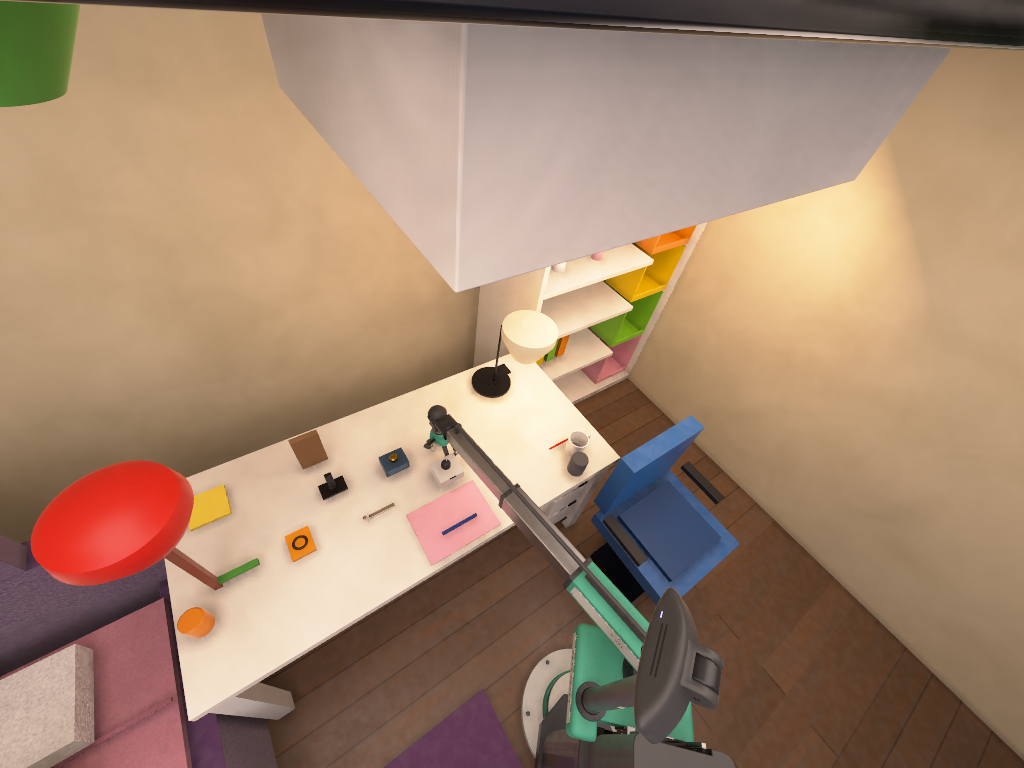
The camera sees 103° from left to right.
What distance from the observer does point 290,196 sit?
1577 mm

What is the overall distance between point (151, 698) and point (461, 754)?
1.172 m

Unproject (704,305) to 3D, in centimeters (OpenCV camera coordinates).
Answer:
(119.8, -48.8, 253.1)

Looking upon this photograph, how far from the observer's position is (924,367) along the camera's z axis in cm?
176.4

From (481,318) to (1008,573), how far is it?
2757 millimetres

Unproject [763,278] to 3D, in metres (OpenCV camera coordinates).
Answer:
(1.351, -0.567, 2.185)

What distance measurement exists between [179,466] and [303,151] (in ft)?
5.783

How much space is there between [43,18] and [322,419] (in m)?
2.344

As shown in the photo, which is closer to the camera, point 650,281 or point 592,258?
point 592,258

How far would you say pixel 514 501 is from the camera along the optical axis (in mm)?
1354

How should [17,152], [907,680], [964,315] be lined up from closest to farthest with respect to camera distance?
1. [17,152]
2. [964,315]
3. [907,680]

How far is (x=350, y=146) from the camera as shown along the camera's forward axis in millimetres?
260

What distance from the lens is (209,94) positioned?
125.8cm

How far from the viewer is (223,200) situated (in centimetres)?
146.5

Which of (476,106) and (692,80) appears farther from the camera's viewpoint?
(692,80)

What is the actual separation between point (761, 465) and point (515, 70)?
2.987m

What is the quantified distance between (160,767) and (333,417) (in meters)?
1.649

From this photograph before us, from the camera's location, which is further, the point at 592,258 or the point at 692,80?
the point at 592,258

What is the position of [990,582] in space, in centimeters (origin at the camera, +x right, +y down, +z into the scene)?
(216.0, 89.6, 183.6)

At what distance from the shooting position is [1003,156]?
139.5 cm

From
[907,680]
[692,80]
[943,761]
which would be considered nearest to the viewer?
[692,80]

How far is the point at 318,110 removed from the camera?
0.291 metres

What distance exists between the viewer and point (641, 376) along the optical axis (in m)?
3.201
